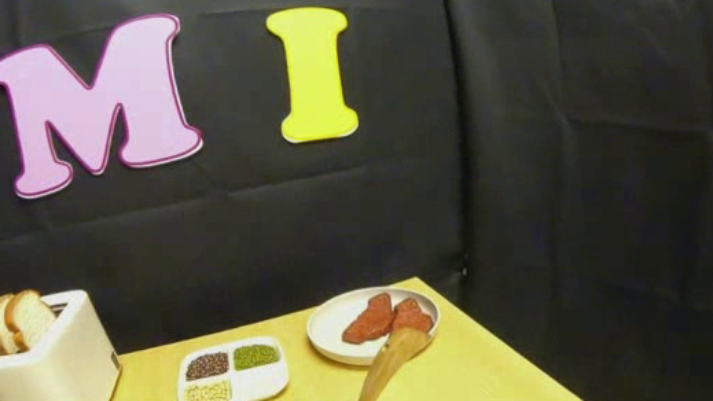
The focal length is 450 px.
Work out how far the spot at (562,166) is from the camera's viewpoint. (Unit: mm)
The spot at (562,166) sits about 865 millimeters away.
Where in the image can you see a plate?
(330,328)
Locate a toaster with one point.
(48,378)
